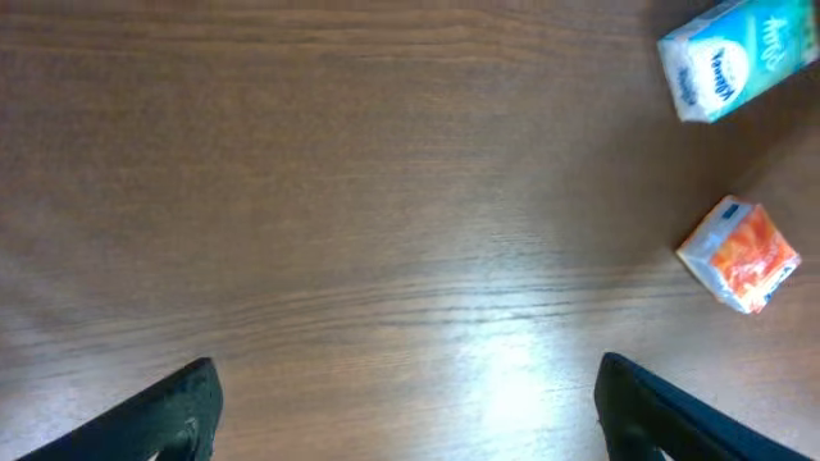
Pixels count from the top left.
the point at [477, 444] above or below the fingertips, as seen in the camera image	Below
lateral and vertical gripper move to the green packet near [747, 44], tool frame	Right 18.3 cm; up 6.5 cm
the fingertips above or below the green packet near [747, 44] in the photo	Below
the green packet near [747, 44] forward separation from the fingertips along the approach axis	17.5 cm
